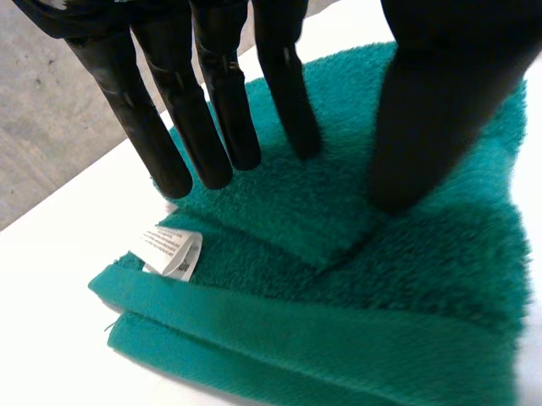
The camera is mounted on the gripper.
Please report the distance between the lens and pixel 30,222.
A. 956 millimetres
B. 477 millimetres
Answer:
B
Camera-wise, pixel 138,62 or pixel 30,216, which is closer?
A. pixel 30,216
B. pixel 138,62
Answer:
A
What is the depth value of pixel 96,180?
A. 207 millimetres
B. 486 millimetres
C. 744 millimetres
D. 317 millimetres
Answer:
B
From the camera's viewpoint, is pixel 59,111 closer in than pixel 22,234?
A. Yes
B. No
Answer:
B
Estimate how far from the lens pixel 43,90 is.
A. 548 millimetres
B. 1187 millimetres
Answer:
A
